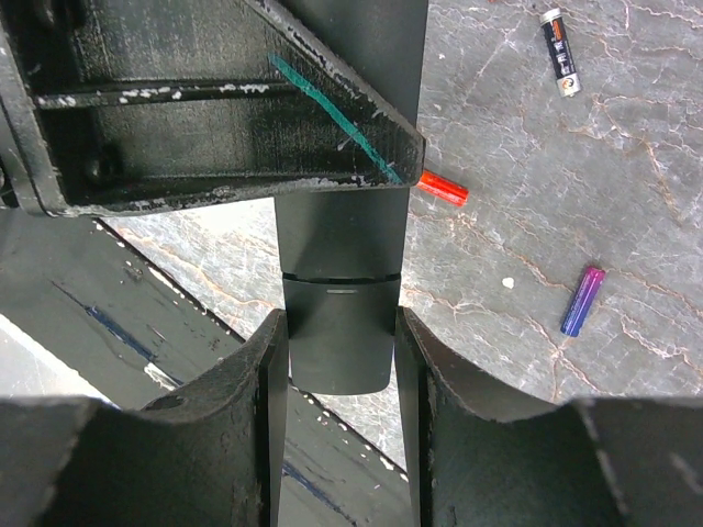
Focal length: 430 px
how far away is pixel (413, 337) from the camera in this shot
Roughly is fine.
Roughly 11 cm
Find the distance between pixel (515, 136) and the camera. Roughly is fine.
Roughly 24 cm
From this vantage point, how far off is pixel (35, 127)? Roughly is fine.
Roughly 8 cm
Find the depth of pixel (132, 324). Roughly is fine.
Roughly 31 cm
